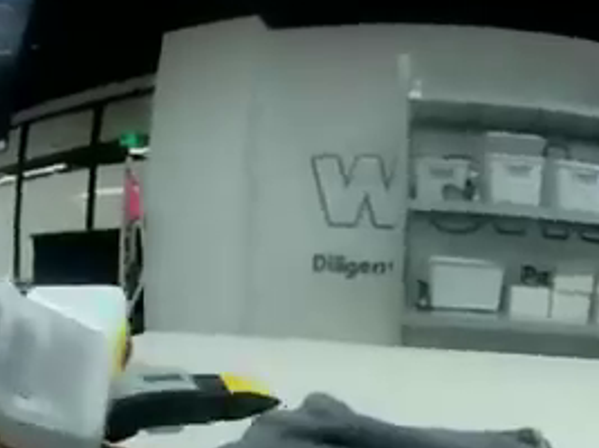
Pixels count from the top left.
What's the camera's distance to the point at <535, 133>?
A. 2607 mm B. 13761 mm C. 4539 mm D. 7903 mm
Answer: A.
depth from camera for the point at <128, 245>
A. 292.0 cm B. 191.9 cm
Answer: A.
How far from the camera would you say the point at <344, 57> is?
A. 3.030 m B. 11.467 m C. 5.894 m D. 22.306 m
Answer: A.
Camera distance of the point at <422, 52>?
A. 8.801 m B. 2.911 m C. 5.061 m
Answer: B.
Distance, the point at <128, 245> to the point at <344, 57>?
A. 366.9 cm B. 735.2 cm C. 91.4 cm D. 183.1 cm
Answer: D.
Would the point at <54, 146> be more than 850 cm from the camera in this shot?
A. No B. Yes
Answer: A.
